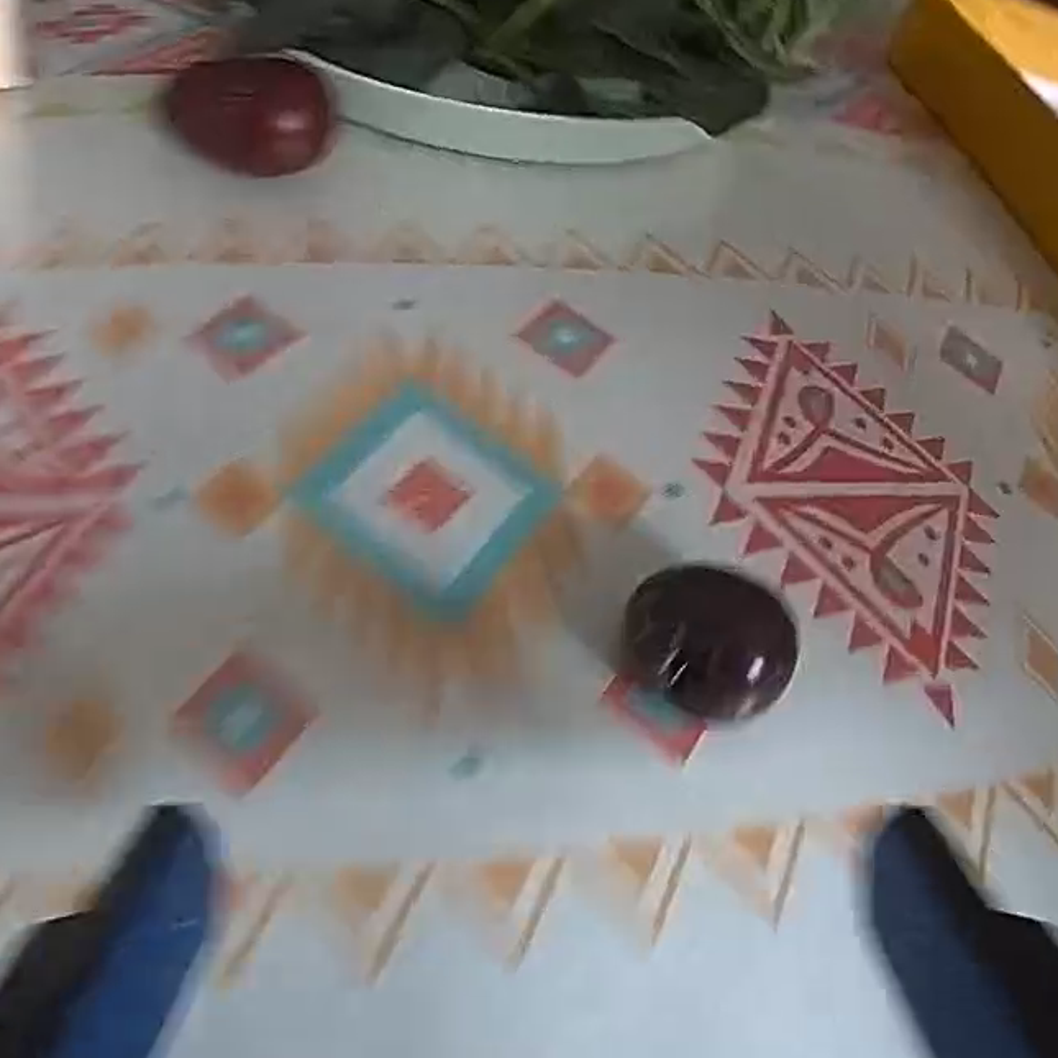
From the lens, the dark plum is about 15.8 centimeters away.
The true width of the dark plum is 3.0 centimeters.
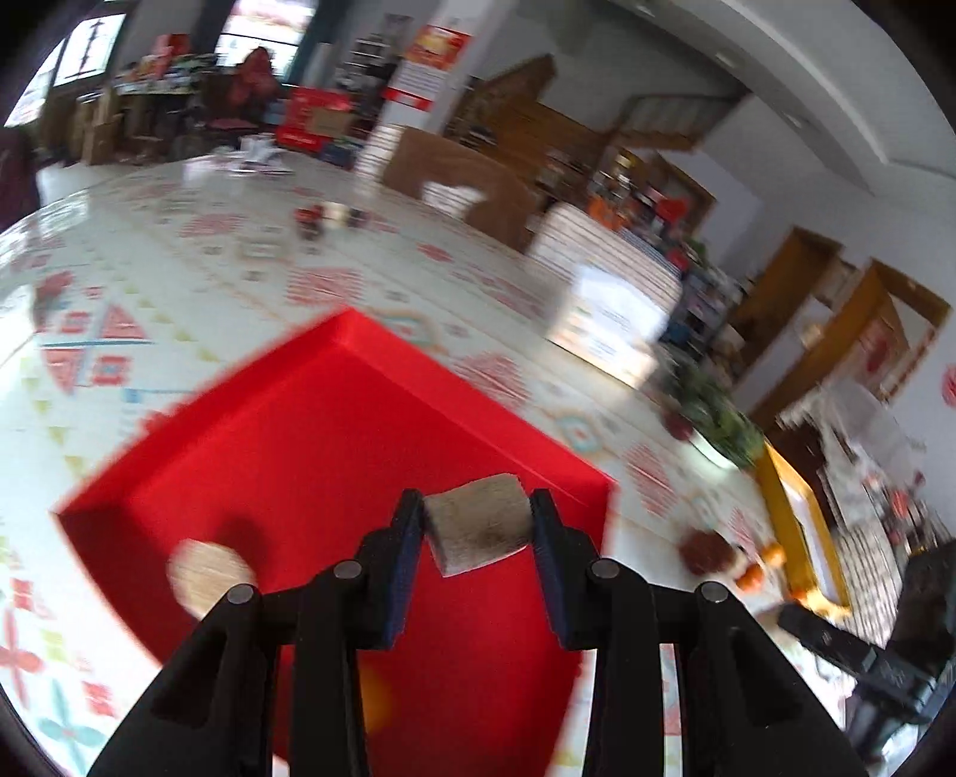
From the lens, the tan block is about 10.5 centimeters away.
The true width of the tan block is 3.2 centimeters.
